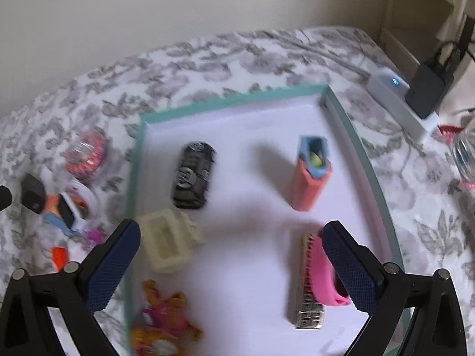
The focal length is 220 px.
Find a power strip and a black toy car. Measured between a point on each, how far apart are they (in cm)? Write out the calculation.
Power strip: pixel (388, 89), depth ≈ 22.5 cm
Black toy car: pixel (198, 155), depth ≈ 21.2 cm
Difference across the image ≈ 25.6 cm
Depth difference = 22.5 - 21.2 = 1.3 cm
Straight-line distance = sqrt(difference across the image^2 + depth difference^2) = sqrt(25.6^2 + 1.3^2) = 25.6 cm
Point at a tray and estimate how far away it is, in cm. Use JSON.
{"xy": [240, 280], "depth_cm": 16.5}
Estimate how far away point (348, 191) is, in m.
0.192
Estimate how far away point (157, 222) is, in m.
0.179
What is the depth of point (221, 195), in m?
0.212
